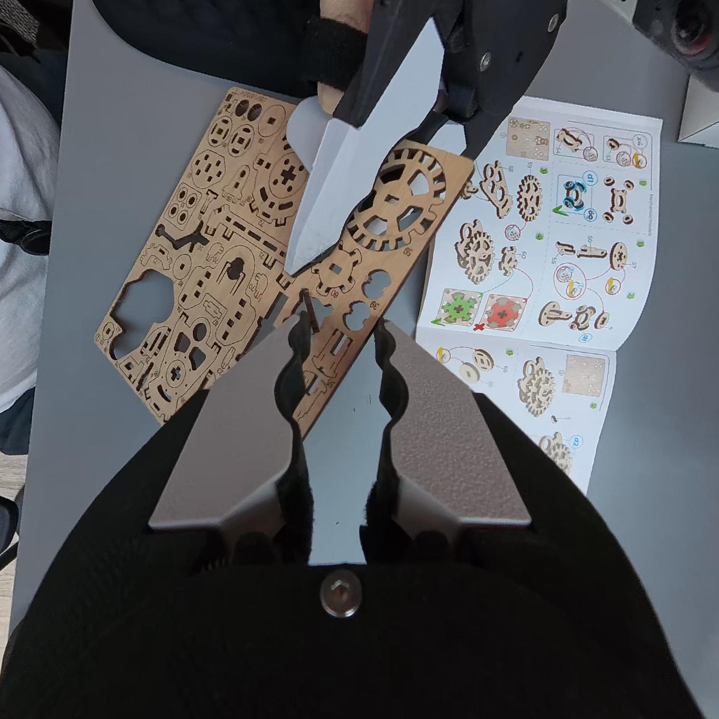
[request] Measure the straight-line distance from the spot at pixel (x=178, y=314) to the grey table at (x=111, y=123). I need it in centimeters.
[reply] roughly 13.2 centimeters
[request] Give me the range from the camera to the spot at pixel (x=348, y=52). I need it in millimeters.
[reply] roughly 127 millimeters
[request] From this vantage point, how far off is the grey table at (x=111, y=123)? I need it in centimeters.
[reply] roughly 20.5 centimeters
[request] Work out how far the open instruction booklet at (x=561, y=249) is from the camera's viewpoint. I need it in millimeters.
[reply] roughly 221 millimeters
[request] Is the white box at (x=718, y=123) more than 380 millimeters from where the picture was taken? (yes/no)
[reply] no
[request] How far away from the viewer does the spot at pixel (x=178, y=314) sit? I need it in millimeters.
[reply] roughly 191 millimeters
